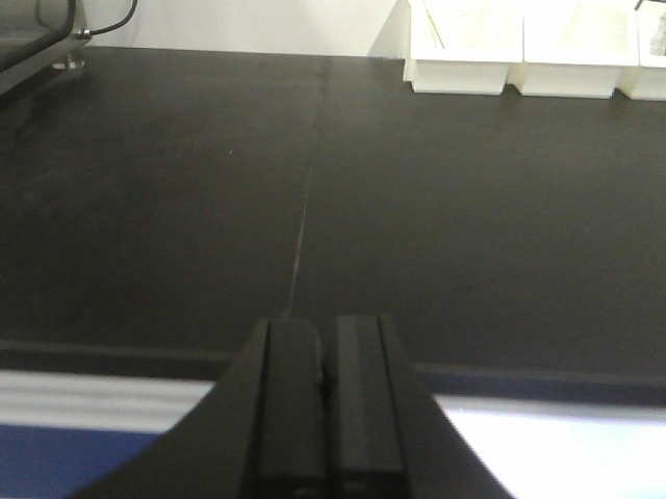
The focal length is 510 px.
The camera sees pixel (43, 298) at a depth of 36.0 cm.
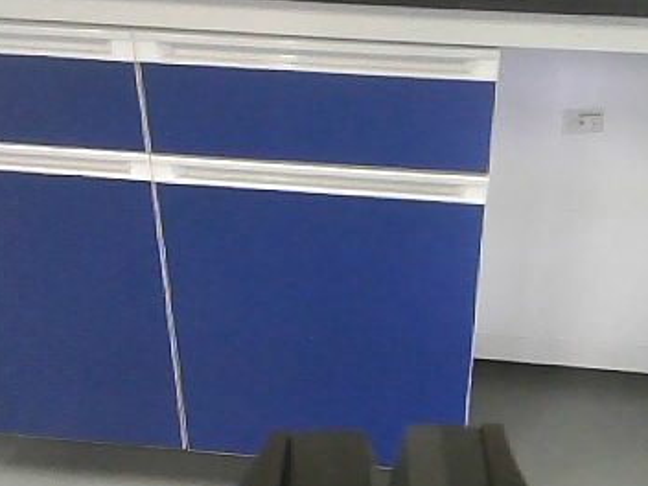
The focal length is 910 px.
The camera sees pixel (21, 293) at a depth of 119.1 cm.
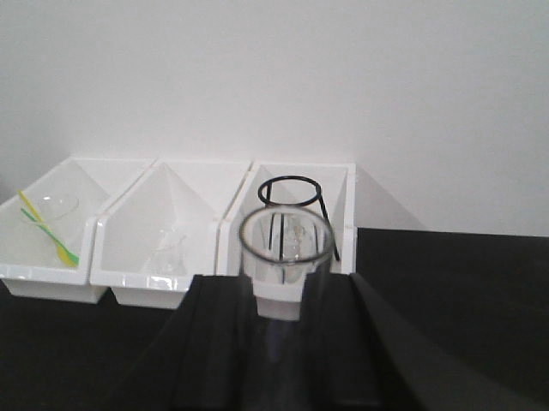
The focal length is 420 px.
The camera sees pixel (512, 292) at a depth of 54.0 cm.
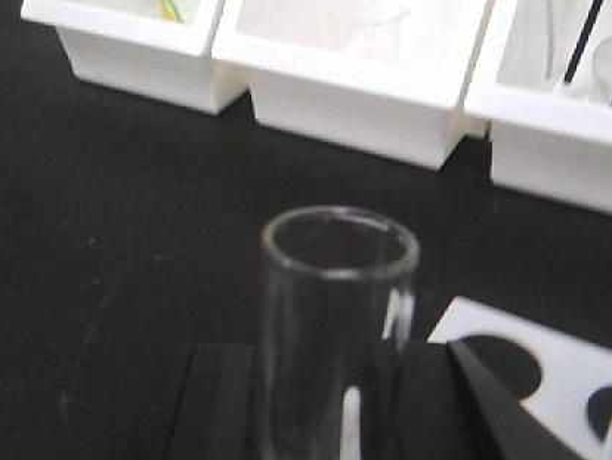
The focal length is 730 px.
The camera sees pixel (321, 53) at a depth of 40.7 cm.
